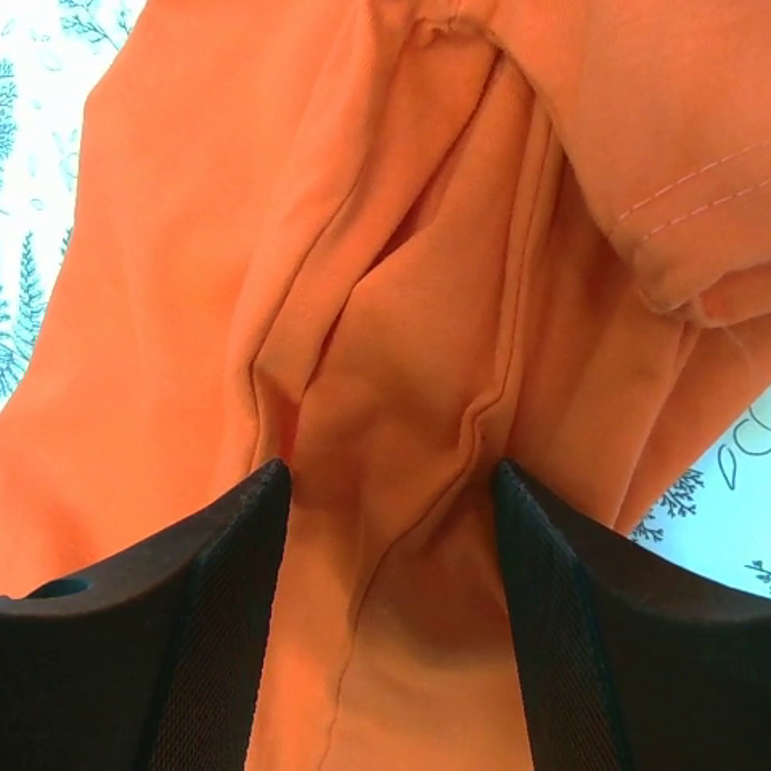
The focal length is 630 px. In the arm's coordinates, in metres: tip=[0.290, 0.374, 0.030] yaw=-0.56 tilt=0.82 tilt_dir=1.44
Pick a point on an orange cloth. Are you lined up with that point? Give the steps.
Orange cloth: pixel (397, 244)
Spot straight below the gripper: (389, 473)
Offset right in the picture ≈ 0.005 m
Offset up in the picture ≈ 0.052 m
Picture right, in the arm's axes = (cos(yaw), sin(yaw)) = (cos(-0.56), sin(-0.56)) = (0.847, -0.531)
Picture up, in the arm's axes = (-sin(yaw), cos(yaw)) = (0.531, 0.847)
Move = offset right × picture right + offset up × picture up = 0.005 × (0.847, -0.531) + 0.052 × (0.531, 0.847) = (0.032, 0.041) m
Goal = tip + move = (0.290, 0.374) + (0.032, 0.041) = (0.322, 0.415) m
Length of the move = √(0.032² + 0.041²) = 0.052 m
Lined up (within 0.02 m)? 0.052 ≥ 0.02, so no
